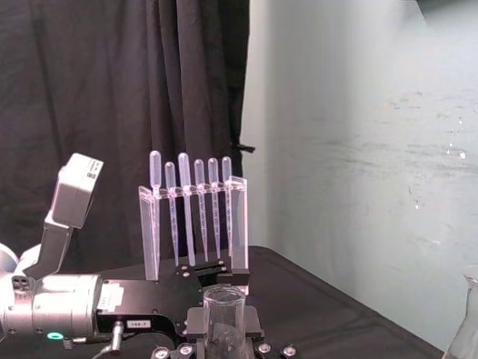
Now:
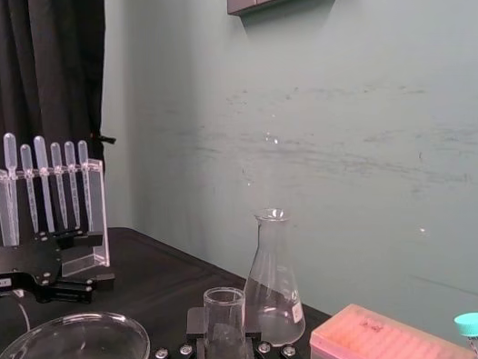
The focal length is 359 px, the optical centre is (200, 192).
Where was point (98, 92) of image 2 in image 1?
[239, 99]
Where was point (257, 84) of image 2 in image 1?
[438, 84]
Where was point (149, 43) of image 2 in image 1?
[295, 44]
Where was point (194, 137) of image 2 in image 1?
[346, 148]
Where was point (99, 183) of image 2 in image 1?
[242, 203]
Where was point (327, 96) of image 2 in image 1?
out of view
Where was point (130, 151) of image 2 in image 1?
[269, 160]
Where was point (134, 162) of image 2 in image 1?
[273, 172]
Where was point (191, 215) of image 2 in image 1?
[336, 236]
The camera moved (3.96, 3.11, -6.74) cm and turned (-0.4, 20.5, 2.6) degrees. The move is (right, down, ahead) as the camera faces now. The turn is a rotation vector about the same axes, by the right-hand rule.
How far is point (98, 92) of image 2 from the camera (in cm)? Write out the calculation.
In image 1: (239, 99)
Lens distortion: small
Without the rotation = (239, 99) rotated by (0.4, -20.5, -2.6) degrees = (104, 95)
Disparity in x = 104 − 98 = 6 px, too small to triangulate
Depth by eye ≈ 115.5 cm
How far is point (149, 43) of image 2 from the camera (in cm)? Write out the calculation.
In image 1: (295, 44)
Lens distortion: small
Without the rotation = (295, 44) rotated by (0.4, -20.5, -2.6) degrees = (158, 44)
Disparity in x = 158 − 149 = 9 px, too small to triangulate
Depth by eye ≈ 110.9 cm
